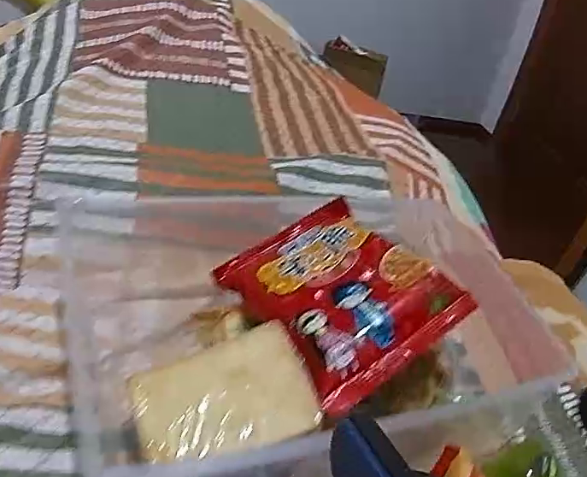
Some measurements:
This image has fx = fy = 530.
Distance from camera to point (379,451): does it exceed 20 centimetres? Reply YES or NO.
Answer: NO
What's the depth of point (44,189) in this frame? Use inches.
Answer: about 14.0 inches
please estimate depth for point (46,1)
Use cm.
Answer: about 125.8 centimetres
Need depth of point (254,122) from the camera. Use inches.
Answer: about 20.3 inches
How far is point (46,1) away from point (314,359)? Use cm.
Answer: about 143.2 centimetres
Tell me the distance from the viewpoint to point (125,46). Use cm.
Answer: about 51.8 centimetres
